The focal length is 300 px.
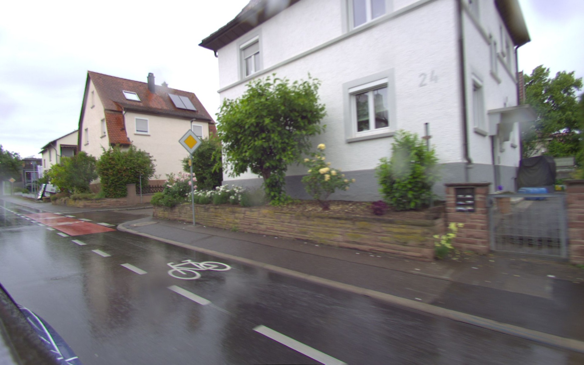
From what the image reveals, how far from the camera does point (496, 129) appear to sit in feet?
28.8

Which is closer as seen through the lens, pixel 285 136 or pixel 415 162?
pixel 415 162

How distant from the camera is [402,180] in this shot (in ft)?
19.3

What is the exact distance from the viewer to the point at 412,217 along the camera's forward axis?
214 inches

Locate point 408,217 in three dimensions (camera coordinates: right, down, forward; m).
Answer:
(2.20, 0.63, 5.50)

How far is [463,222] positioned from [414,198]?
3.03ft

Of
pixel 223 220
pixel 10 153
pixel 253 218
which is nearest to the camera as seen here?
pixel 253 218

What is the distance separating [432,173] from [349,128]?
3170 millimetres

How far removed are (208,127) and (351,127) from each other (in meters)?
23.5

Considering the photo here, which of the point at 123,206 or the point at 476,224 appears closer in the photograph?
the point at 476,224

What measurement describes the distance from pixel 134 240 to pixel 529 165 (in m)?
22.2

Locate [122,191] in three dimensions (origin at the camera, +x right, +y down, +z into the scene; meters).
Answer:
(-10.97, 0.67, 20.19)

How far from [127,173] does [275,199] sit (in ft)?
50.7

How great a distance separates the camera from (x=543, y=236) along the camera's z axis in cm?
575

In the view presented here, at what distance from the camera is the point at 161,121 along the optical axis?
84.5 feet

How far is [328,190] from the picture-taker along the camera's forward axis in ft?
24.2

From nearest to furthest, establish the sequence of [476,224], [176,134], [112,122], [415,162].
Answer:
[476,224]
[415,162]
[112,122]
[176,134]

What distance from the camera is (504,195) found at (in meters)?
5.14

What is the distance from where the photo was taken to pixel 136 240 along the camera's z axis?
20.5 m

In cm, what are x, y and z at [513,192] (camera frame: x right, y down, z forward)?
(376, 18, 505)

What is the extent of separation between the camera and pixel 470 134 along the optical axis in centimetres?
716

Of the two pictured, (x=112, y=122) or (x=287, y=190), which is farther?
(x=112, y=122)

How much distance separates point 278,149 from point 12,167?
80566 millimetres
